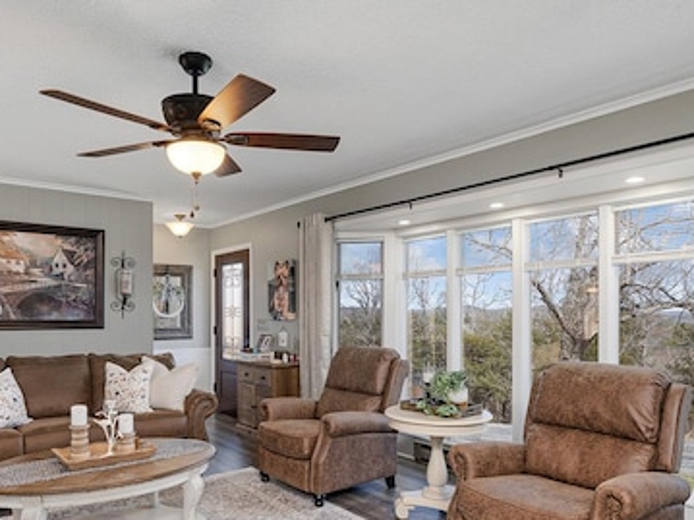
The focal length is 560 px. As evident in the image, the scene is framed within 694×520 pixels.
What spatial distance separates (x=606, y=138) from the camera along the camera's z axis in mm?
3589

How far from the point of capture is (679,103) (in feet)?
10.8

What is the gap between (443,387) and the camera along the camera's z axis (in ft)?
12.0

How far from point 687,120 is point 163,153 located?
3521 mm

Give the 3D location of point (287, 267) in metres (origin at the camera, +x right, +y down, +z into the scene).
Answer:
(-0.69, 0.10, 6.25)

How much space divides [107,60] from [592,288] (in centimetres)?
350

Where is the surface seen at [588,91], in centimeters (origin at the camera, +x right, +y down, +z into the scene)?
(138, -95, 338)

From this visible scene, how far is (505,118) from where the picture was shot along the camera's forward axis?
3.80 m

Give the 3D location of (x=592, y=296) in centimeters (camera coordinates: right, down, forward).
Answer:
(177, 28, 416)

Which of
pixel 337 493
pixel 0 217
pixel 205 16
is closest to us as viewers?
pixel 205 16

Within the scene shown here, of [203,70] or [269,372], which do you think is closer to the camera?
[203,70]

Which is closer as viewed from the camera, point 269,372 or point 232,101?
point 232,101

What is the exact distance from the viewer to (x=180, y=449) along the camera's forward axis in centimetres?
322

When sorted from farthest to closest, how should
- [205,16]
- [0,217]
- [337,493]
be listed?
[0,217], [337,493], [205,16]

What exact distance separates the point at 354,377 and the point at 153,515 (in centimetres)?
188

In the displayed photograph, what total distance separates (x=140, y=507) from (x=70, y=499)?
3.46ft

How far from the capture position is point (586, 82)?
3249 mm

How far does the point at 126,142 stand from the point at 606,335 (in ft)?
12.2

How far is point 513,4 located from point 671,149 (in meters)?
1.45

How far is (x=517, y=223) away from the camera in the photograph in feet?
15.1

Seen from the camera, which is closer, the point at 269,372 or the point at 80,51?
the point at 80,51

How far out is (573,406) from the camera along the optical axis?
3.10 metres

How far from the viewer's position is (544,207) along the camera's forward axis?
442 centimetres
